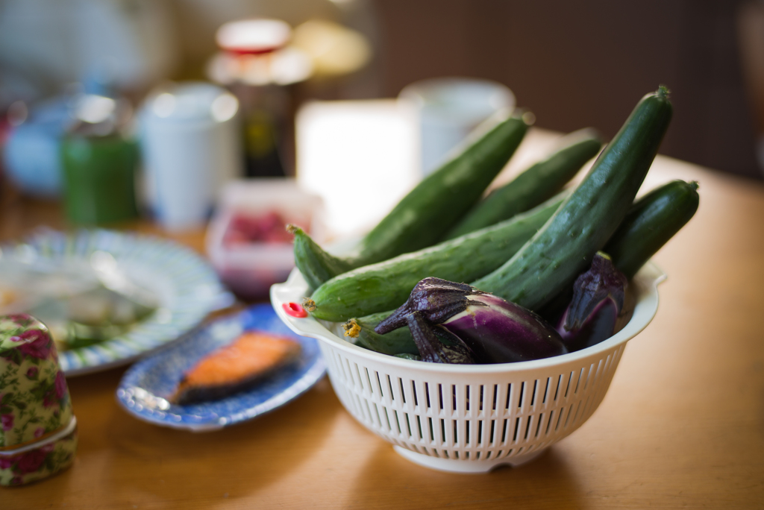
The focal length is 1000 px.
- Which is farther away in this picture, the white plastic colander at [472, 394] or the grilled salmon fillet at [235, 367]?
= grilled salmon fillet
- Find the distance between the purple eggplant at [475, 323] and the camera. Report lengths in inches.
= 21.9
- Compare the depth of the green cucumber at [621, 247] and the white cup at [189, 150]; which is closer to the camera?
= green cucumber
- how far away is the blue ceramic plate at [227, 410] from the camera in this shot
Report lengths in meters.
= 0.658
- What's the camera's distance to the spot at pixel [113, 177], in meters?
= 0.982
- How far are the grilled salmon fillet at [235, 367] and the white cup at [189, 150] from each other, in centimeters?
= 35.3
